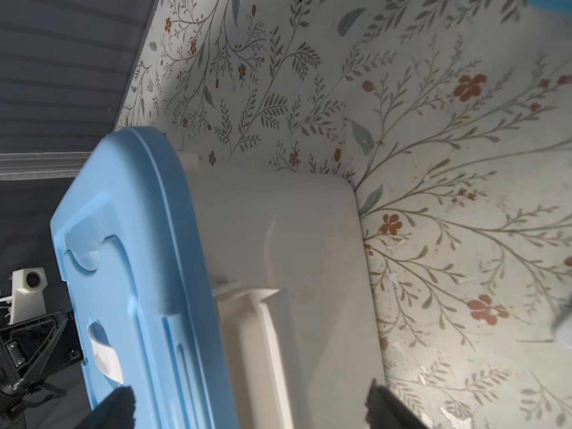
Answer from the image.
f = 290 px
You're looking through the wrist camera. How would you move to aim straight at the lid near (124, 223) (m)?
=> 0.048 to the left, 0.042 up
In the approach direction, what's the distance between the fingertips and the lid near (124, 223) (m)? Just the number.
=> 0.041
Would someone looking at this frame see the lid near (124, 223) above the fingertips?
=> yes
